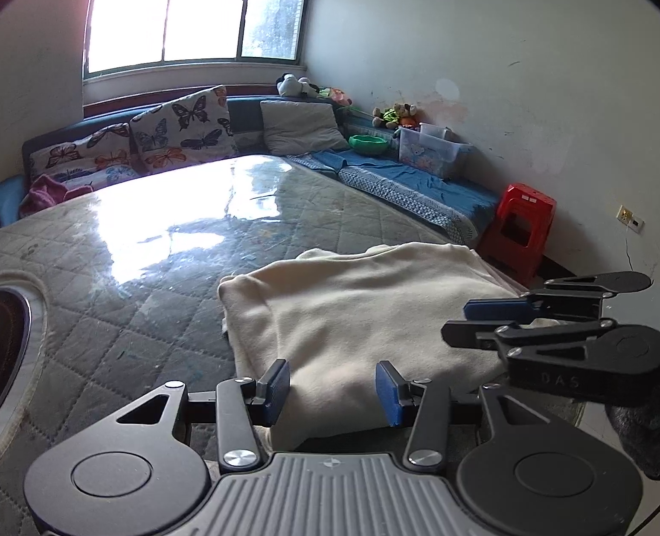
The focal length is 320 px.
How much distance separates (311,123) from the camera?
2.060 m

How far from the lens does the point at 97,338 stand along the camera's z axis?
0.639 feet

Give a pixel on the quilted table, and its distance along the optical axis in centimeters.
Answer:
(139, 314), 22.3 centimeters

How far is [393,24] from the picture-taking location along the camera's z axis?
186.3 centimetres

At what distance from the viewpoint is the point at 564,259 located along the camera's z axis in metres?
1.563

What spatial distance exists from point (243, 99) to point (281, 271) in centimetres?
201.2

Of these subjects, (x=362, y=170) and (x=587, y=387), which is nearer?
(x=587, y=387)

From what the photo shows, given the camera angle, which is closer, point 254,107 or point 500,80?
point 500,80

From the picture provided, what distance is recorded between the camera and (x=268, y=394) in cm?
10.4

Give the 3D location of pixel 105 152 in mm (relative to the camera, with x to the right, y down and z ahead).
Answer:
(-1174, -629, 1280)

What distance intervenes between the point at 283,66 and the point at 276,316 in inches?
122.15

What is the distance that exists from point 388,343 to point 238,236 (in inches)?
8.60

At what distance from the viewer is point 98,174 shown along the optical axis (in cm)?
121.5

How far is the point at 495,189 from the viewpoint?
1807 mm

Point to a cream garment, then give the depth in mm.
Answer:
[353, 314], 228 mm

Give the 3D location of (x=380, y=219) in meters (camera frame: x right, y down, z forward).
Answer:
(0.070, -0.068, 0.435)

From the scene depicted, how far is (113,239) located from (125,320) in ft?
0.533

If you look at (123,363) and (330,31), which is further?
(330,31)

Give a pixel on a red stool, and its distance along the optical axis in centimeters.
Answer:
(519, 228), 152.4 centimeters

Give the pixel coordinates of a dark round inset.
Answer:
(7, 340)

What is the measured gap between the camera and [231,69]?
7.424ft
